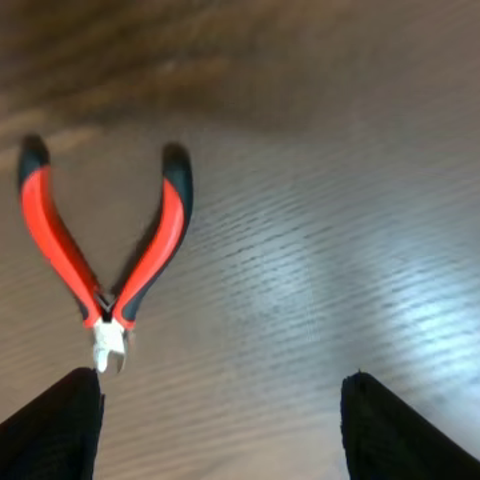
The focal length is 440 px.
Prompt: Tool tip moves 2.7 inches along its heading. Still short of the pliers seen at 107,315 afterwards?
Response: Yes.

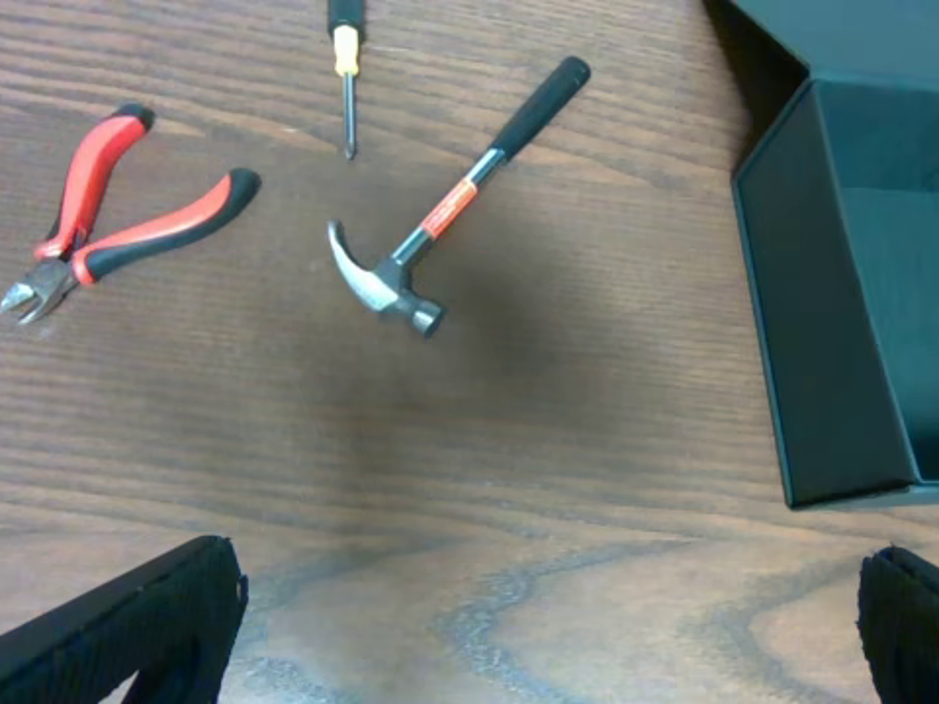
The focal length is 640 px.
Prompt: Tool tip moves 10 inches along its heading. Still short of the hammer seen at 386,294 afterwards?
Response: No.

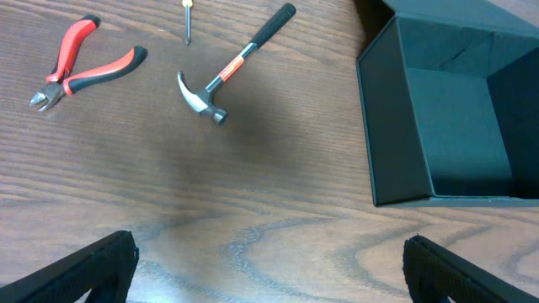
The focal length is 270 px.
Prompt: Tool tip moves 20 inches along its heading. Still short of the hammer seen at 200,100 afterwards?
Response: No.

